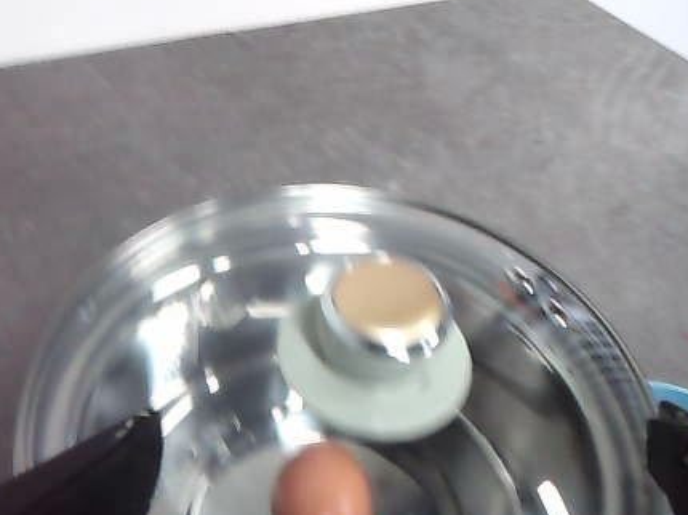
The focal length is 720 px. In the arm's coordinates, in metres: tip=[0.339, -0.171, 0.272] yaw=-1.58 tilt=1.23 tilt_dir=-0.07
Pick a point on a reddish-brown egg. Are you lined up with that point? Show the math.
Reddish-brown egg: at (322, 506)
Spot straight below the gripper: below the image
Error right in the image ≈ -0.009 m
Error up in the image ≈ 0.089 m
Image right, in the arm's axes = (cos(yaw), sin(yaw)) = (cos(-1.58), sin(-1.58)) = (-0.009, -1.000)
Image up, in the arm's axes = (-sin(yaw), cos(yaw)) = (1.000, -0.009)
Move = error right × image right + error up × image up = -0.009 × (-0.009, -1.000) + 0.089 × (1.000, -0.009) = (0.089, 0.008) m
Goal = tip + move = (0.339, -0.171) + (0.089, 0.008) = (0.428, -0.163) m
Distance to move = √(0.089² + 0.008²) = 0.089 m
Lined up (within 0.02 m)? 0.089 ≥ 0.02, so no
